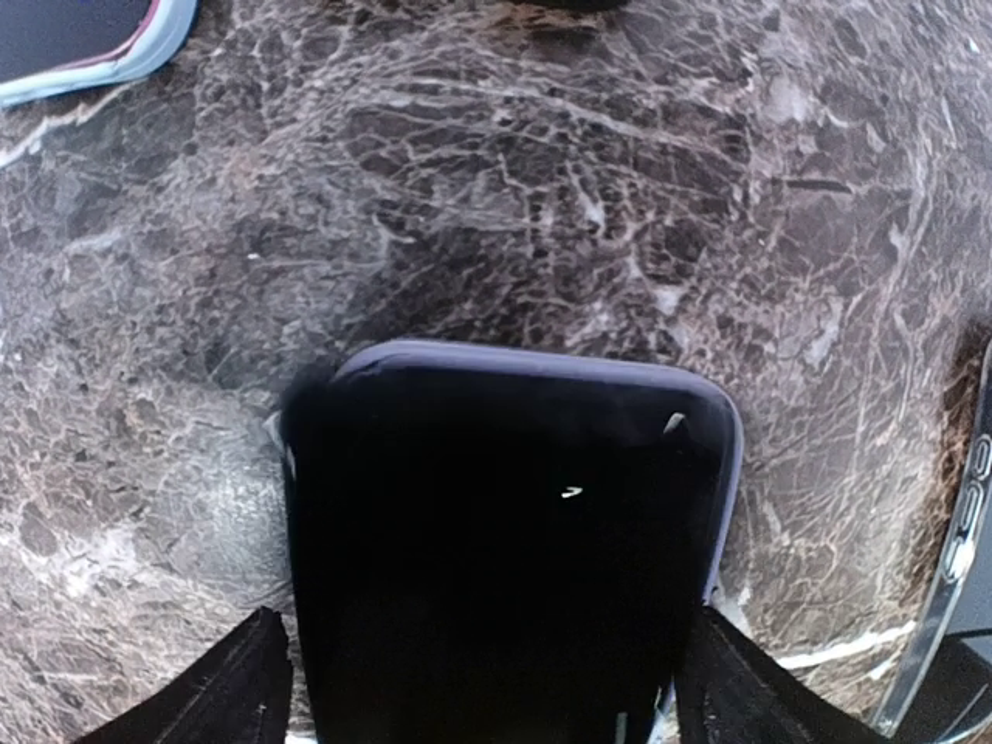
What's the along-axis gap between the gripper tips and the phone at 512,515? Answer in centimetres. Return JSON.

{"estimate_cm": 1.4}

